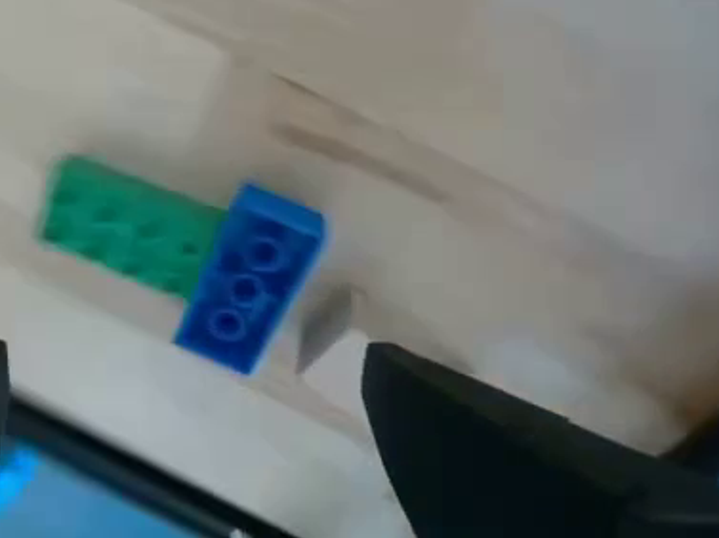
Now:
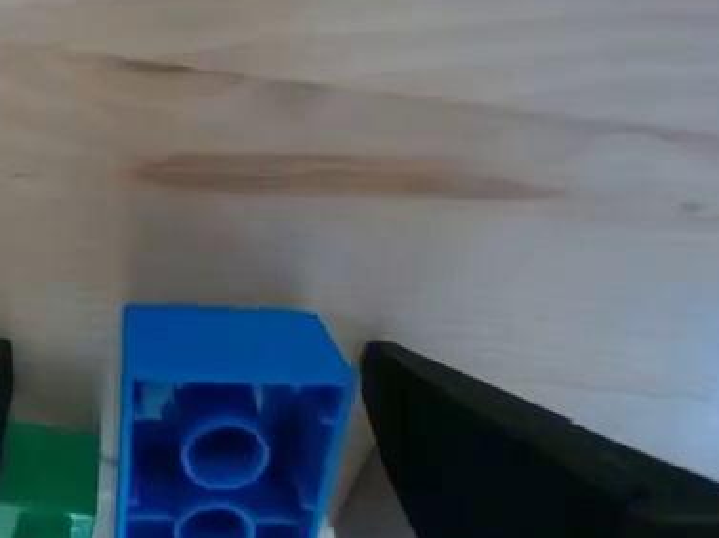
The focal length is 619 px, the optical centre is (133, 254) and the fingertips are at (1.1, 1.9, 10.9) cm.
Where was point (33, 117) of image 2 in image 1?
[238, 88]
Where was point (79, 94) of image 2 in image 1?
[260, 86]
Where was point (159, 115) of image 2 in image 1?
[289, 106]
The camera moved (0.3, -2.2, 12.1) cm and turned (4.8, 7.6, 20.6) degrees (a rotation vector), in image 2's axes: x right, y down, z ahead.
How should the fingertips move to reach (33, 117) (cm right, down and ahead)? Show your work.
Same point in image 1: (238, 88)
Lens distortion: small
Without the rotation = (238, 88) rotated by (-4.8, -7.6, -20.6) degrees = (101, 131)
Disparity in x = 101 - 33 = 68 px
Pixels from centre = 101 - 133 = -32 px
Depth = (focal length · move right - pixels from centre · move ahead) / disparity = (619 · 0.3 - (-32) · 12.1) / 68 = (185.7 - (-387.2)) / 68 = 572.9 / 68 = 8.4 cm
Right of the camera = (x - centre x) · depth / focal length = (33 - 133) · 8.4 / 619 = -1.4 cm
Down from the camera = (y - centre y) · depth / focal length = (117 - 254) · 8.4 / 619 = -1.9 cm
Offset = (right, down, depth) - fingertips = (-1.4, -1.9, 8.4) - (1.1, 1.9, 10.9) = (-2.5, -3.8, -2.5) cm
Between the fingers? no
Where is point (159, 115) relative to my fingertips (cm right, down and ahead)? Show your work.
Same point in image 1: (289, 106)
Lens distortion: small, but there's too little parallax to triangulate reliably
Depth by eye ≈ 9.1 cm
Right of the camera = (x - centre x) · depth / focal length = (159 - 133) · 9.1 / 619 = 0.4 cm
Down from the camera = (y - centre y) · depth / focal length = (115 - 254) · 9.1 / 619 = -2.0 cm
Offset = (right, down, depth) - fingertips = (0.4, -2.0, 9.1) - (1.1, 1.9, 10.9) = (-0.7, -3.9, -1.8) cm
Between the fingers? no
